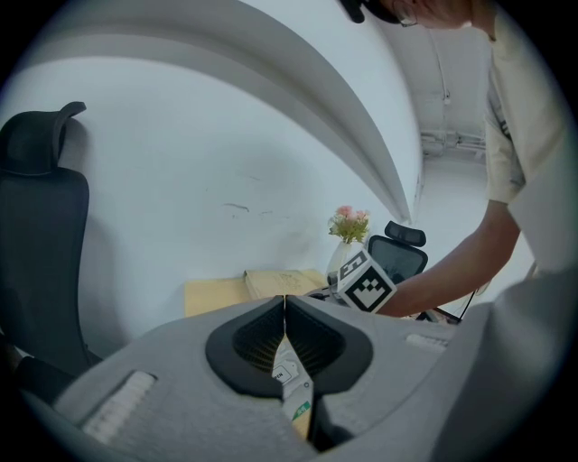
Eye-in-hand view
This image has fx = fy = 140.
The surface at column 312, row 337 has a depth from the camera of 6.8 cm.
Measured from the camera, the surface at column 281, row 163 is 44.4 cm away.
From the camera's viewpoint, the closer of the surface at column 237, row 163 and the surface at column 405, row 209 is the surface at column 237, row 163.
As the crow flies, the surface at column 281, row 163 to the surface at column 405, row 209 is 218.6 cm.
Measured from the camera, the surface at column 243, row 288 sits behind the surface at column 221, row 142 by 10.2 cm.
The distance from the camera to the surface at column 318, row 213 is 62.7 cm.
